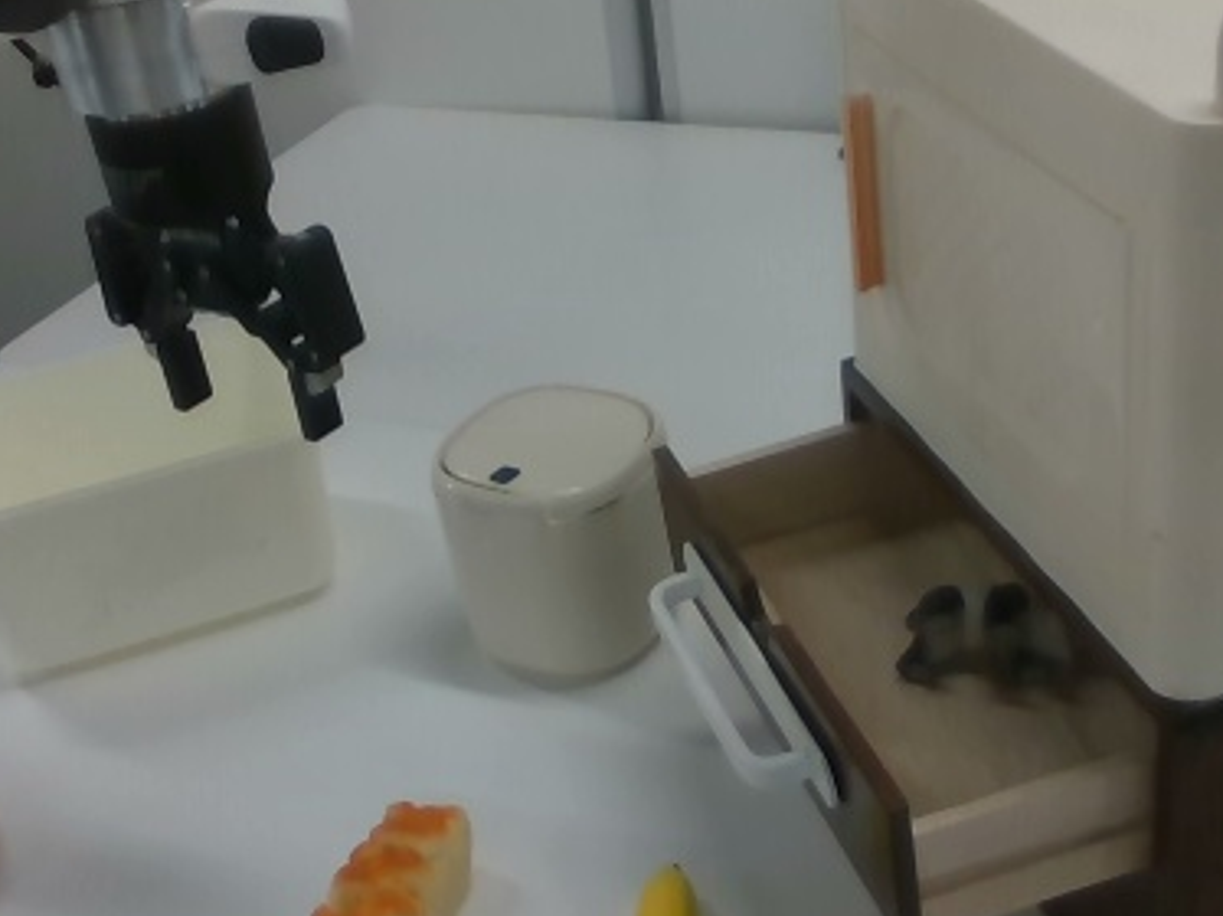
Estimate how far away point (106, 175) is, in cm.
88.6
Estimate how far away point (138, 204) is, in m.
0.881
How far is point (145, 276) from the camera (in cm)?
98.1
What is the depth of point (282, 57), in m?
0.857
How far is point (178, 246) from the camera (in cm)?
92.2
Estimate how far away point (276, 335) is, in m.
0.911
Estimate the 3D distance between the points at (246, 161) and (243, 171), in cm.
0.5
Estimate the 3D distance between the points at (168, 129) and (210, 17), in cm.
5.4
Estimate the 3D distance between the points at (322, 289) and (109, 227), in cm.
12.9
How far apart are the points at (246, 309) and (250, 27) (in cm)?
12.7
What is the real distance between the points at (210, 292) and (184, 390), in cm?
9.1
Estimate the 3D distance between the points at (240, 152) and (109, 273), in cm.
12.0
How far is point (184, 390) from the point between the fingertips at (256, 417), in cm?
4.4
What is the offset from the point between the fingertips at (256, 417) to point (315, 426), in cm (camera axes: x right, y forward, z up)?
3.4, -3.7, -0.7
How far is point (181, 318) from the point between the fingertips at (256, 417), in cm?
6.3
